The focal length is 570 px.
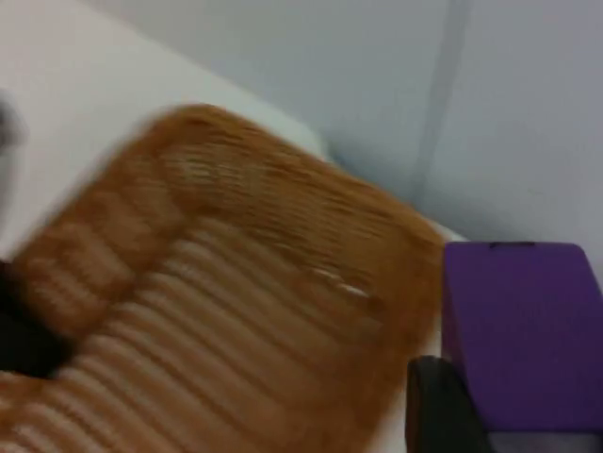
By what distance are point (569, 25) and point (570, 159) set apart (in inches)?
4.91

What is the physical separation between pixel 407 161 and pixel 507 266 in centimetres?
53.4

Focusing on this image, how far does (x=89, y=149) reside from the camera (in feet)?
2.160

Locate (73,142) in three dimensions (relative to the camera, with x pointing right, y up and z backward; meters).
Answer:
(-0.259, 0.115, -0.663)

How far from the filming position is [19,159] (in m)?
0.647

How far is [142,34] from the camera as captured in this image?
0.759 metres

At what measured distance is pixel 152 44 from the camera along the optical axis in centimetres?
76.0

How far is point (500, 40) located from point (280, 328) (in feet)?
0.993

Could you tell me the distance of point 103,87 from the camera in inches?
28.17

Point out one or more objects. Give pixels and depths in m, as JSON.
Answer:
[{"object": "triangular block", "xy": [523, 334], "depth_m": 0.105}]

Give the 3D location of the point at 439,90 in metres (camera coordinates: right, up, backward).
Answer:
(0.128, 0.140, -0.530)

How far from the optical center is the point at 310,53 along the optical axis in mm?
591

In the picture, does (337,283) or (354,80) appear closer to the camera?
(337,283)

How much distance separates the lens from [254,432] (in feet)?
1.562

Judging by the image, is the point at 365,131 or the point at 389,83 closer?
the point at 389,83

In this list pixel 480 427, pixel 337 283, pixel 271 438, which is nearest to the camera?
pixel 480 427

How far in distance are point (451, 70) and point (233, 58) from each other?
28.5 cm

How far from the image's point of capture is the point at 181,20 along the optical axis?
27.49 inches
